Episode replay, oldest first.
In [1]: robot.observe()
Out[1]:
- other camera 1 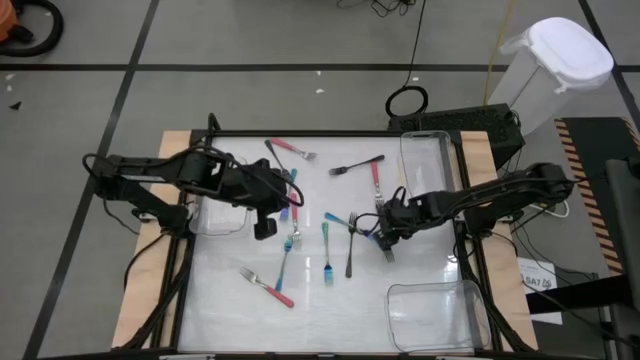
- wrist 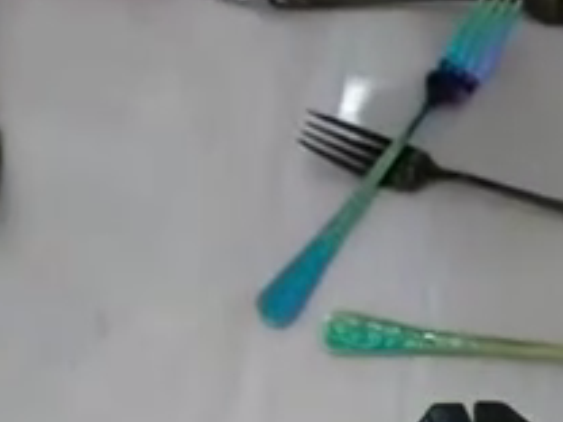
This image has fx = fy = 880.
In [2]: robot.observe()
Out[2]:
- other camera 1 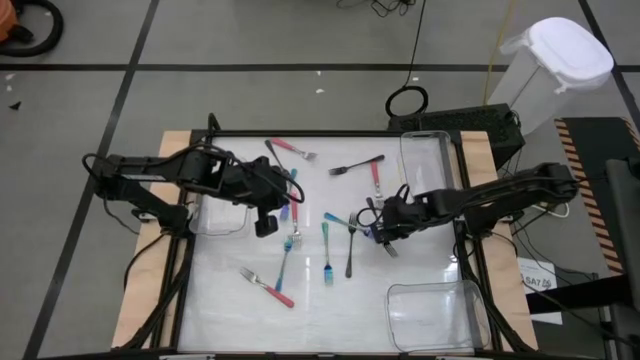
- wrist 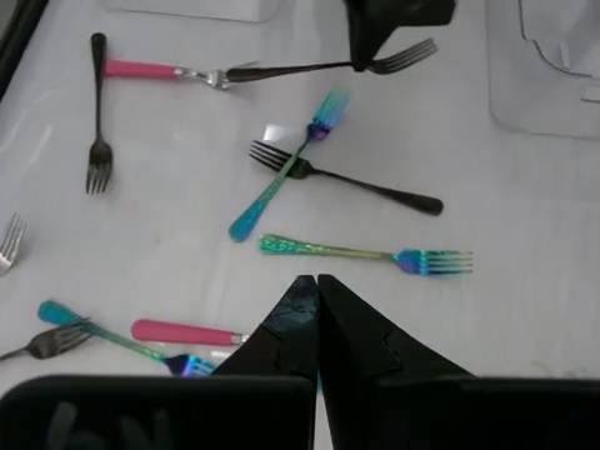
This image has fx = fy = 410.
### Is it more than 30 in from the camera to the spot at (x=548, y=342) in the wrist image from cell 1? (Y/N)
N.

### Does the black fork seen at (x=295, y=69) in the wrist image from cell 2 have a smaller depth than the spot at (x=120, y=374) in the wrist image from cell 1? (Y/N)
N.

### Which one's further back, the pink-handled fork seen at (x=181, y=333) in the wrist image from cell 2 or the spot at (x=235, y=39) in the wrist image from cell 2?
The spot at (x=235, y=39) in the wrist image from cell 2.

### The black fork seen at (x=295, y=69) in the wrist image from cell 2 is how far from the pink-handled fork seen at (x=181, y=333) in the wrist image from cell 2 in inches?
Approximately 12.7 in.

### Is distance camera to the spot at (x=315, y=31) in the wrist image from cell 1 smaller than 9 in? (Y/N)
N.

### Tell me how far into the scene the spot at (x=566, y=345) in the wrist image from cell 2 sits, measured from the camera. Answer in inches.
Approximately 15.6 in.

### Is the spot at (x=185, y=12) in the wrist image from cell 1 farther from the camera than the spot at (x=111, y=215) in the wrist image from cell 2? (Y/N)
Y.

